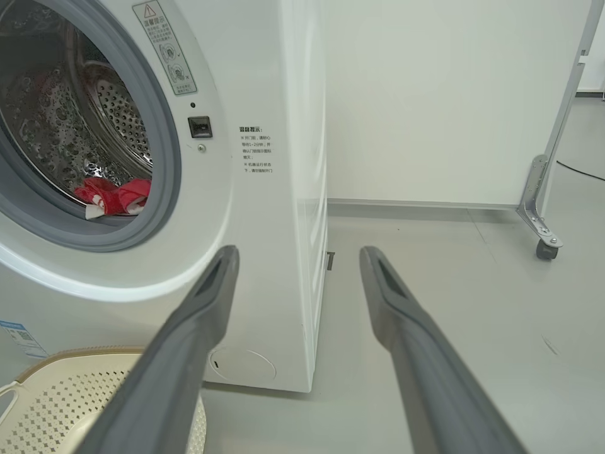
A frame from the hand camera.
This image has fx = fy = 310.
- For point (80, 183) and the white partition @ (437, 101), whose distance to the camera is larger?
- That's the white partition @ (437, 101).
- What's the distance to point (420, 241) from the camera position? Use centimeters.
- Point (420, 241) sits about 89.4 centimetres away.
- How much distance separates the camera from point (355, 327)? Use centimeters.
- I'd estimate 64.2 centimetres.
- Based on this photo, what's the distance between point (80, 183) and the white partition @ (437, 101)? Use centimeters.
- Around 78.9 centimetres.
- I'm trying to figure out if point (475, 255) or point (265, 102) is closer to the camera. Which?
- The nearer one is point (265, 102).
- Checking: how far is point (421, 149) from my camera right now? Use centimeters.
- Roughly 84.8 centimetres from the viewpoint.
